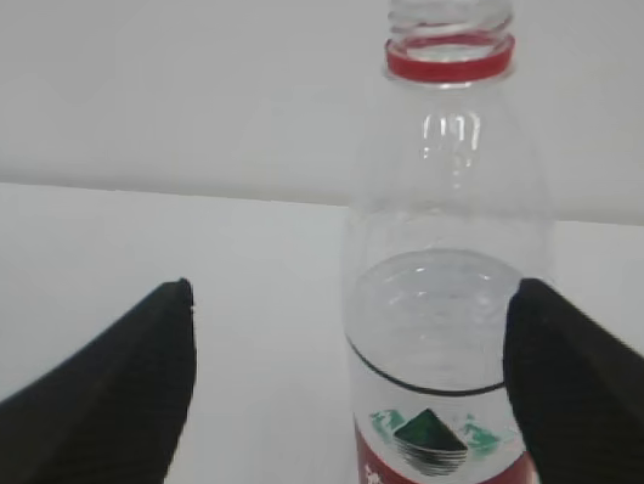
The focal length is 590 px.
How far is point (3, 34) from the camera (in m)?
0.487
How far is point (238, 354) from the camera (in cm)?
34.2
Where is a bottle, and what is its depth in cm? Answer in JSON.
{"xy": [423, 344], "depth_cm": 16.5}
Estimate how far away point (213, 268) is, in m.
0.414
